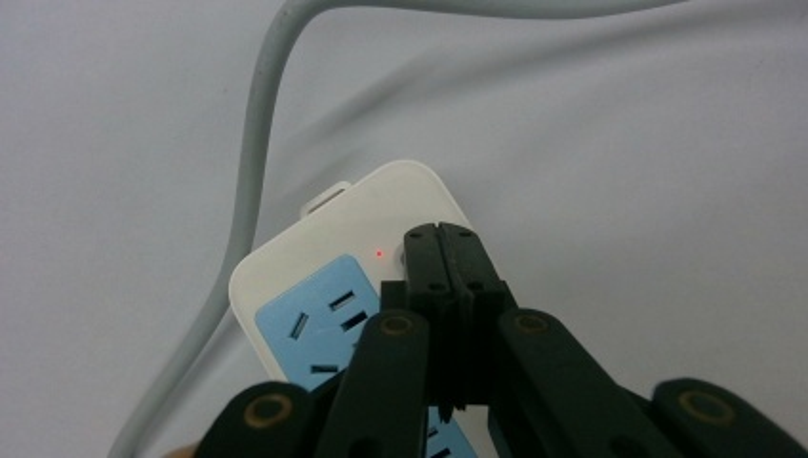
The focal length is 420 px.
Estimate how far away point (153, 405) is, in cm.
15.4
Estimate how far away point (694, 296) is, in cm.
13.3
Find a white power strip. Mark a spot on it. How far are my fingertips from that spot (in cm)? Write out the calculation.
Where the fingertips would meet: pixel (439, 256), depth ~ 11.4 cm
White power strip: pixel (307, 281), depth ~ 11.7 cm
Ahead = object depth - fingertip depth = 11.7 - 11.4 = 0.3 cm
Right of the fingertips ~ -3.7 cm
Down from the fingertips ~ 0.7 cm
Distance = sqrt(ahead**2 + right**2 + down**2) = sqrt(0.3**2 + (-3.7)**2 + 0.7**2) = 3.8 cm
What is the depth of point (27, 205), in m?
0.16
